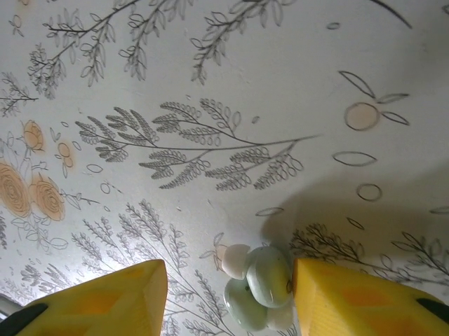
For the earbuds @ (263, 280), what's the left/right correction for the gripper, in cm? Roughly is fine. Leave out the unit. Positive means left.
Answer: -1
